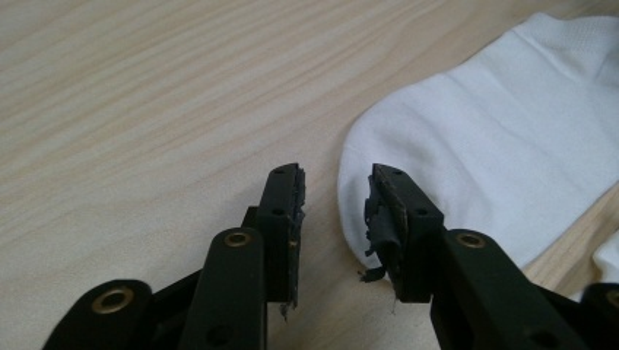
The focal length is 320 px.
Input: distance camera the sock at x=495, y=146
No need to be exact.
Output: In this image, the depth of the sock at x=495, y=146 is roughly 14 cm.
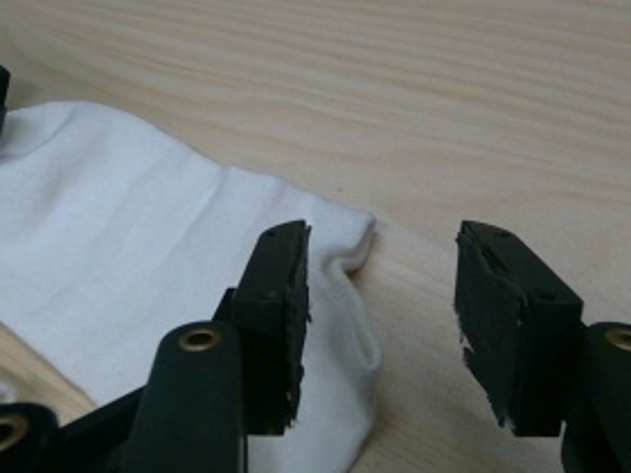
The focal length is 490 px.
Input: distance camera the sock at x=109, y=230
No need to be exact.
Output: In this image, the depth of the sock at x=109, y=230 is roughly 17 cm.
